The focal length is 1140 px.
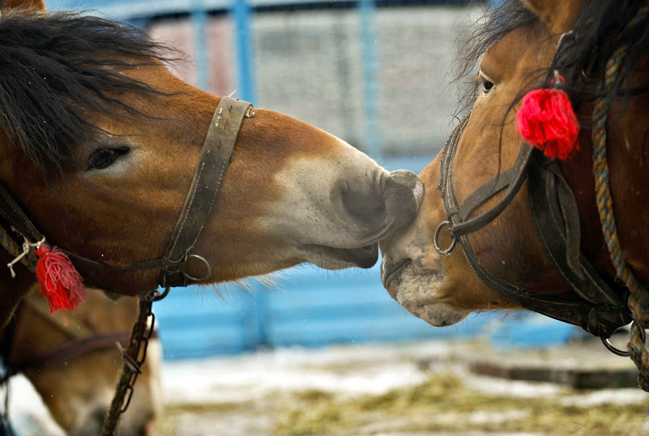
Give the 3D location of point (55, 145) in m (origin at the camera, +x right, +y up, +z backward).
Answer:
(-0.75, 0.20, -3.16)

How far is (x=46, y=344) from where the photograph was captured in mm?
5410

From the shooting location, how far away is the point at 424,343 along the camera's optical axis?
41.2ft

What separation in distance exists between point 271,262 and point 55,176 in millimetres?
681

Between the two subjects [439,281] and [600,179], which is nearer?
[600,179]

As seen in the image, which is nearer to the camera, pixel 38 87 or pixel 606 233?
pixel 606 233

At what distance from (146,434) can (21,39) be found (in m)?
2.73

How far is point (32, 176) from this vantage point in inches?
128

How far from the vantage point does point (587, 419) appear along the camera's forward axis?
268 inches

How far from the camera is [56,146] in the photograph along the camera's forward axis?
3.16 m

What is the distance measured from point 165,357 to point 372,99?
147 inches

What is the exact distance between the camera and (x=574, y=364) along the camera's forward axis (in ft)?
27.9

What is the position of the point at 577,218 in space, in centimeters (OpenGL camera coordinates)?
(57, 0, -254)

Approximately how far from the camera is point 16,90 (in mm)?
3125

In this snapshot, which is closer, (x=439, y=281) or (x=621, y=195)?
(x=621, y=195)

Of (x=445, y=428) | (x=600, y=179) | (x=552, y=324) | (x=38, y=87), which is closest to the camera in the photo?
(x=600, y=179)

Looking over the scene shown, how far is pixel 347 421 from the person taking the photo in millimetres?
7988

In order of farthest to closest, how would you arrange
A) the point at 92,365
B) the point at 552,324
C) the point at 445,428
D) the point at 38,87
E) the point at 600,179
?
the point at 552,324
the point at 445,428
the point at 92,365
the point at 38,87
the point at 600,179

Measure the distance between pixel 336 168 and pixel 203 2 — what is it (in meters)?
10.5

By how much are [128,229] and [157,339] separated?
9.67 feet

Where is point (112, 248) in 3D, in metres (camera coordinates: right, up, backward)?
(-0.62, -0.09, -3.36)

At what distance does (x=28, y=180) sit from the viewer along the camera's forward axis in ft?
10.7

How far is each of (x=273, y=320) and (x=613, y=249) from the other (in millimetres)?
10626
